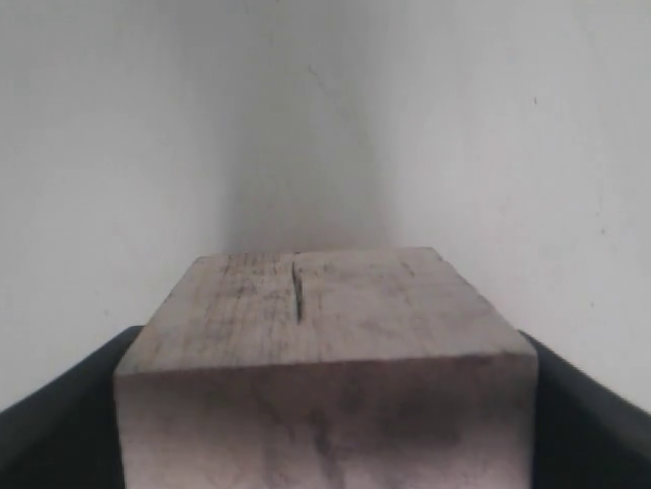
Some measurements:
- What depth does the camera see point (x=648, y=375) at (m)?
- ~0.22 m
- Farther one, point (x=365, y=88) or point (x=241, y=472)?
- Point (x=365, y=88)
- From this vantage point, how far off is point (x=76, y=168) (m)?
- ~0.20 m
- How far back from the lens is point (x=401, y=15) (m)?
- ~0.24 m
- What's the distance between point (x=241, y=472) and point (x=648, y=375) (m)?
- ~0.20 m
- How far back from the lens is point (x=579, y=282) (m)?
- ~0.22 m
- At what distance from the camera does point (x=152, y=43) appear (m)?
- ~0.22 m
